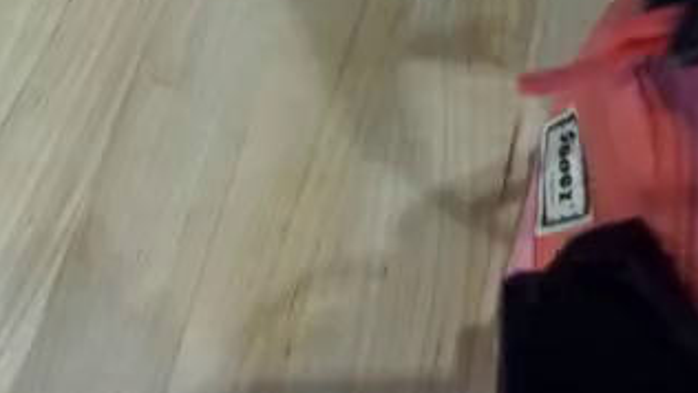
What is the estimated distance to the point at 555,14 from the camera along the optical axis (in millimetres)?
291

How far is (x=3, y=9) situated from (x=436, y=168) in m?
0.172

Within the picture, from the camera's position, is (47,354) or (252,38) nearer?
(47,354)

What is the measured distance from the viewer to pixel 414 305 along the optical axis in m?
0.261

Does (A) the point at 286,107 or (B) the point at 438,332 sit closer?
(B) the point at 438,332

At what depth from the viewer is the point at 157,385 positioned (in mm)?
263

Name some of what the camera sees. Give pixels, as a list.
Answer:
- small white label [562,171]

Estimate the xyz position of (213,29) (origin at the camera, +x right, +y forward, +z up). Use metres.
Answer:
(-0.049, 0.307, 0.061)

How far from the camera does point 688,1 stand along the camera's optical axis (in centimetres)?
17.1

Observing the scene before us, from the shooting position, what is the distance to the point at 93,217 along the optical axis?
286mm

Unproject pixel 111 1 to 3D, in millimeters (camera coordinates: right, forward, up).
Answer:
(-87, 316, 73)

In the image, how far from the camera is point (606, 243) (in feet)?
0.540

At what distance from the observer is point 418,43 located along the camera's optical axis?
0.965ft

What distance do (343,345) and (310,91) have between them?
92mm

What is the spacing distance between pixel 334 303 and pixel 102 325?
7.3cm

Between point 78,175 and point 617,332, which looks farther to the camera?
point 78,175

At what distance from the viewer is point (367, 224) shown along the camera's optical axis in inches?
10.72

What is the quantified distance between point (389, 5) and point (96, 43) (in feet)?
0.352
